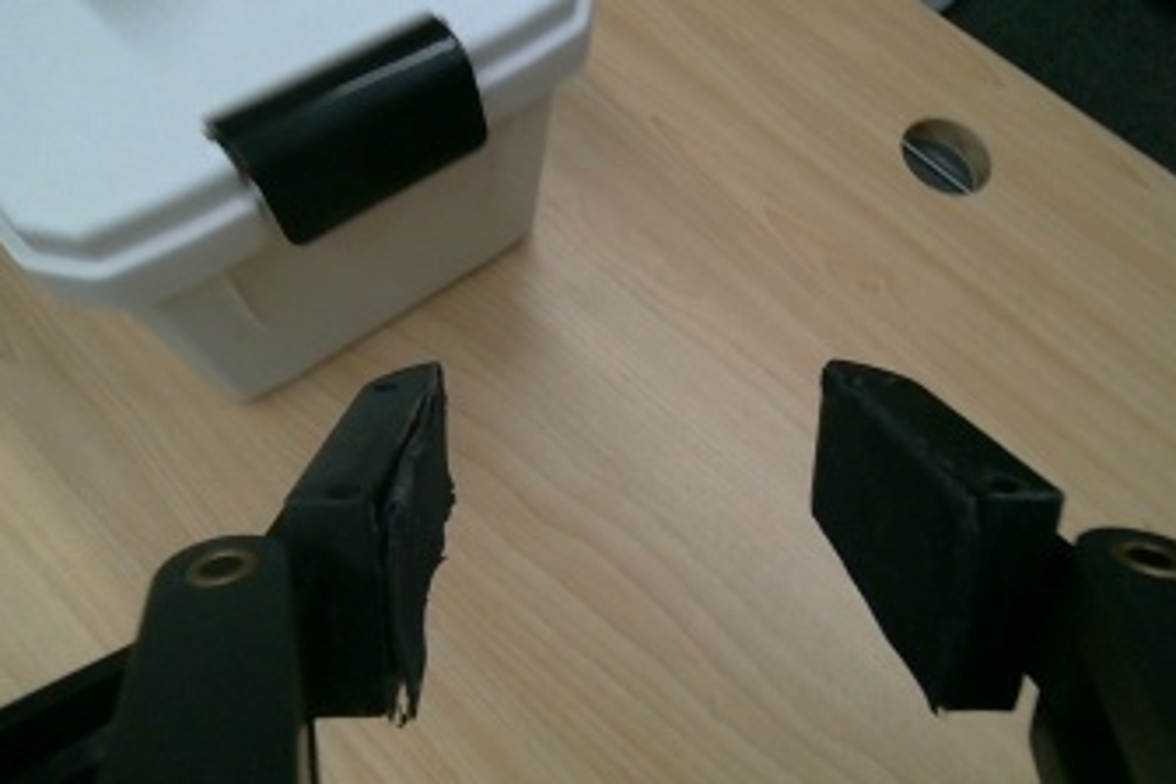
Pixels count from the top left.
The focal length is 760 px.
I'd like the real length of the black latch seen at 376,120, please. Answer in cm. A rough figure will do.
6
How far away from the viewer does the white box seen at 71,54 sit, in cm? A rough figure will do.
19
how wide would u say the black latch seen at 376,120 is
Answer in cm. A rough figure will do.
4
